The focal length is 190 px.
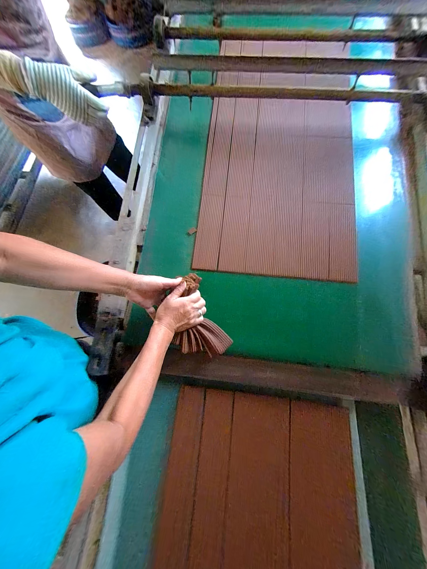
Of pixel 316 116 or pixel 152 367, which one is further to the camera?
pixel 316 116

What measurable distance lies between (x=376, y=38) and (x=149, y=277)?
0.971 meters

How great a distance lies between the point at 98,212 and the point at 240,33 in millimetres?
1362

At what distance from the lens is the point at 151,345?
387 mm

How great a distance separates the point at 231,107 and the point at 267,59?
0.425ft

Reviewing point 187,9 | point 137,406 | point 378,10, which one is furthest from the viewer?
point 187,9

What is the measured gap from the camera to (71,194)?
1.552m

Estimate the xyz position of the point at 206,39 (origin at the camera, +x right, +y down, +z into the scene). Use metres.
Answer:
(-0.023, -0.826, 0.632)

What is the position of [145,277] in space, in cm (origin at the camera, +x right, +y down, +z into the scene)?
(-15.3, -1.6, 42.3)

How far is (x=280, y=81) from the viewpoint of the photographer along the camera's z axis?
0.526m

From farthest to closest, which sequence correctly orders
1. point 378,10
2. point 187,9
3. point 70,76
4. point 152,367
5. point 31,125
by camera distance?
point 31,125 > point 187,9 > point 378,10 > point 70,76 > point 152,367

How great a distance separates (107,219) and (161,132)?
1.065 metres

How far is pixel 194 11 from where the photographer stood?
60.5 centimetres

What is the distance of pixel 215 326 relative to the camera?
49.3cm

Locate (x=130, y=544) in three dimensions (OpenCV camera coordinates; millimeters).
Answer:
(-210, 660, 477)

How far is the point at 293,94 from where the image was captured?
545 millimetres

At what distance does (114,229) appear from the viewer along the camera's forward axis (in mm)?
1485

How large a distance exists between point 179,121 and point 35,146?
0.648m

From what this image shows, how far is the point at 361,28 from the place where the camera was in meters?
0.559

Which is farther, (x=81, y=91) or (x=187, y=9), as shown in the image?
(x=187, y=9)

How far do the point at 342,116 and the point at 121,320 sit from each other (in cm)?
86.6

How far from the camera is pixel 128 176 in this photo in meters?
1.276

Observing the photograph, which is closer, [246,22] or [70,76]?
[70,76]
